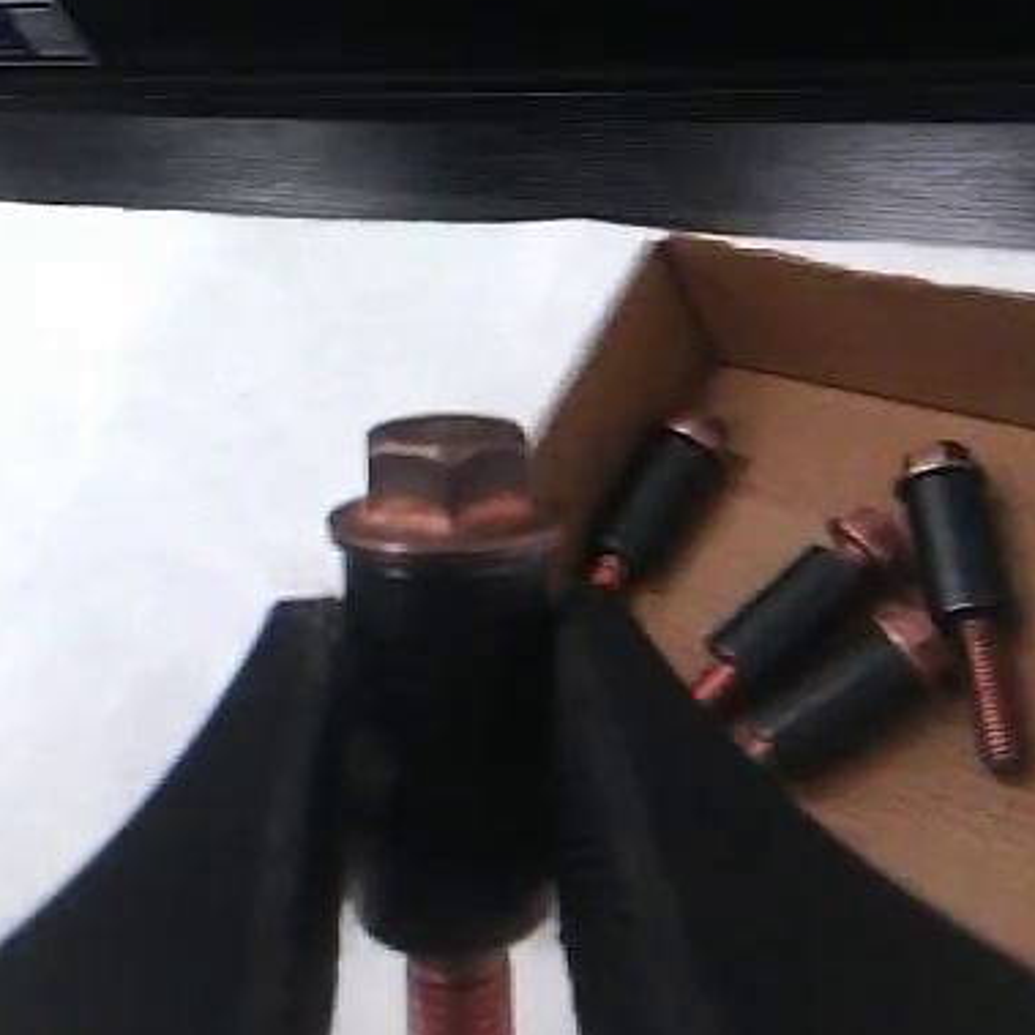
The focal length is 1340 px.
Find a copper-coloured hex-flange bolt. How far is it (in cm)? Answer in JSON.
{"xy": [831, 577], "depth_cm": 30.5}
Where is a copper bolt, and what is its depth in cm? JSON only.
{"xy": [462, 1000], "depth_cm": 11.1}
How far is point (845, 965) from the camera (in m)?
0.07
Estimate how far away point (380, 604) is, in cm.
10.3
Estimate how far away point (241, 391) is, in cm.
42.1
